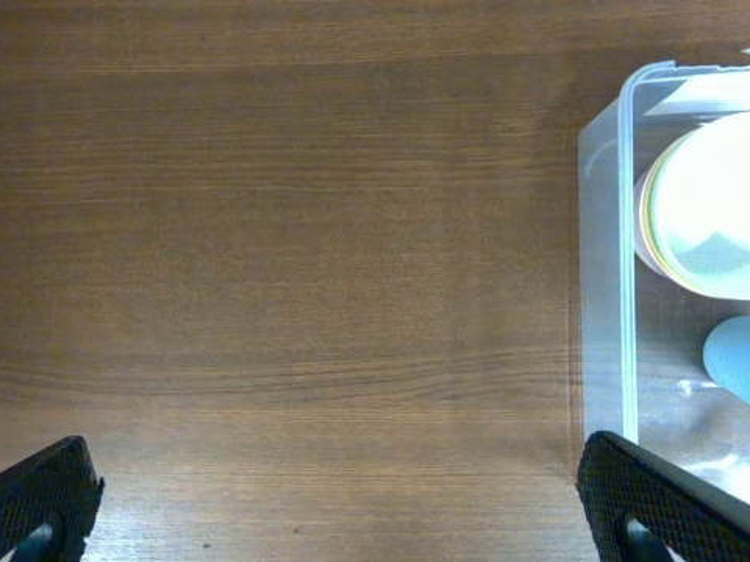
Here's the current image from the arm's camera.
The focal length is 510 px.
Could you tell me how far to the left or right the container at (x=652, y=398) is from the fingers?
[1] 24.3 centimetres left [2] 24.3 centimetres right
2

Tool tip moves 20 centimetres along its heading. Still short of the container at (x=652, y=398) afterwards?
[1] Yes [2] No
1

